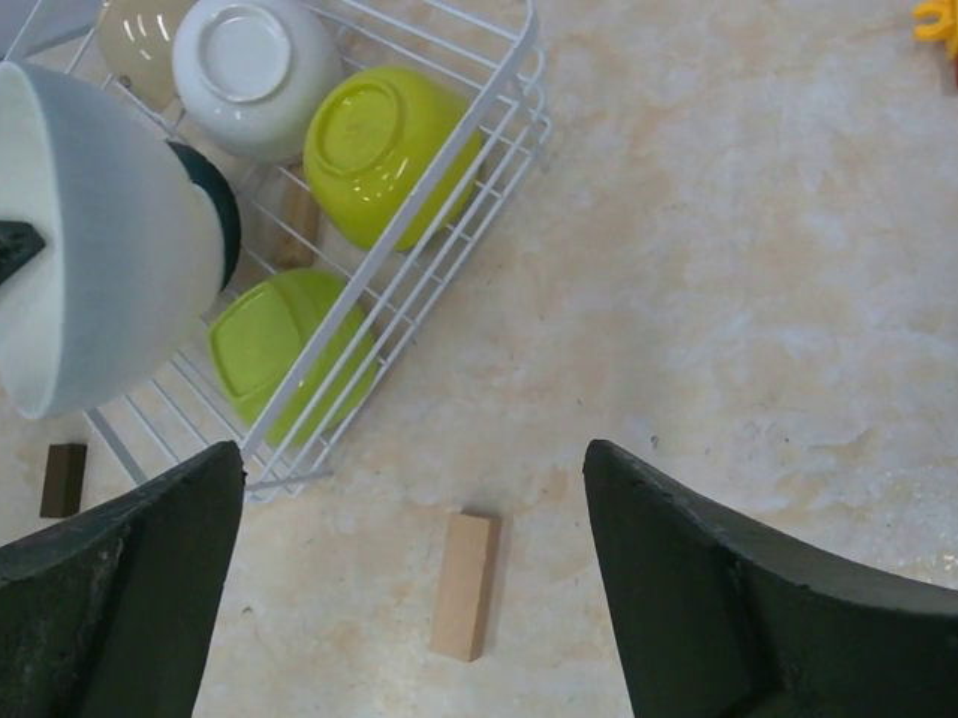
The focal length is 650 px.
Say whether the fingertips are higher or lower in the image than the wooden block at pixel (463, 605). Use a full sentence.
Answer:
In the image, the fingertips appear higher than the wooden block at pixel (463, 605).
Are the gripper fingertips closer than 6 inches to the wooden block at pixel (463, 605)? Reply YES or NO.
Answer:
NO.
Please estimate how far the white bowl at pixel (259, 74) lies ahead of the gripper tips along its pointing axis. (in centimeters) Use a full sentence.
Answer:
Projected onto the approach axis, the distance from the fingertips to the white bowl at pixel (259, 74) comes to 30.8 centimeters.
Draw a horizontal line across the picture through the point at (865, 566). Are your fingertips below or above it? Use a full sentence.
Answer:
The fingertips appear above the point at (865, 566) in the picture.
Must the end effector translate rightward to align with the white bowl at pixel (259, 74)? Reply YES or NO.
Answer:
NO.
